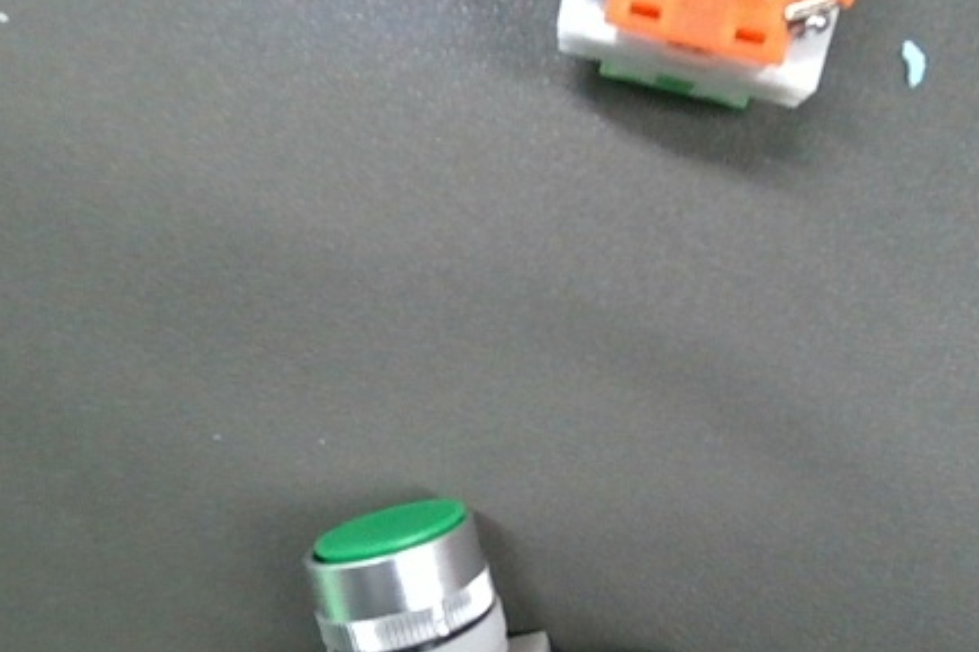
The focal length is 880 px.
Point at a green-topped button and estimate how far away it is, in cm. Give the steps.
Position in the image: (389, 531)
Opposite edges: (315, 552), (465, 509)
Apparent size = sqrt((465 - 315)**2 + (552 - 509)**2) = 156 px
True size ~ 2.4 cm
Depth = focal length * true size / apparent size = 880 * 2.4 / 156 = 13.5 cm
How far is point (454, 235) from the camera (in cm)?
14.3
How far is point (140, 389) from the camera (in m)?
0.149
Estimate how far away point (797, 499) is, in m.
0.148
